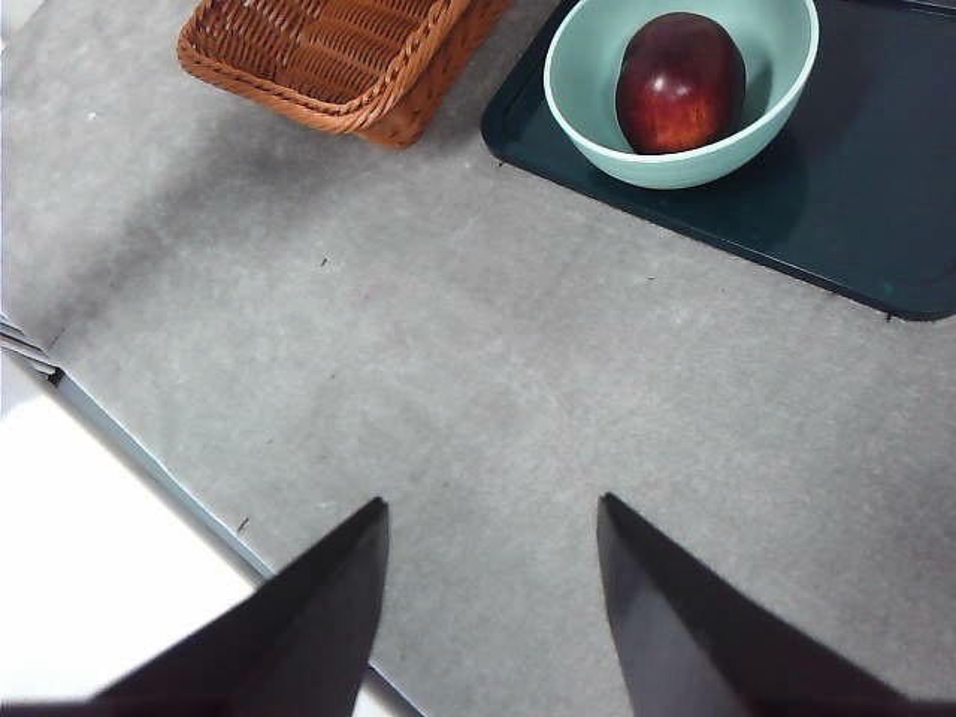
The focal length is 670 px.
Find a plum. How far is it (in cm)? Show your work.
Location: (680, 81)
Edge pixels: (617, 83), (744, 83)
Apparent size = 744 - 617 = 127 px
True size ≈ 5.6 cm
Distance from the camera = focal length × true size / apparent size = 670 × 5.6 / 127 = 29.5 cm
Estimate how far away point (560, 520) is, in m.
0.306
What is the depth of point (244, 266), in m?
0.431
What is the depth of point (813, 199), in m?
0.316
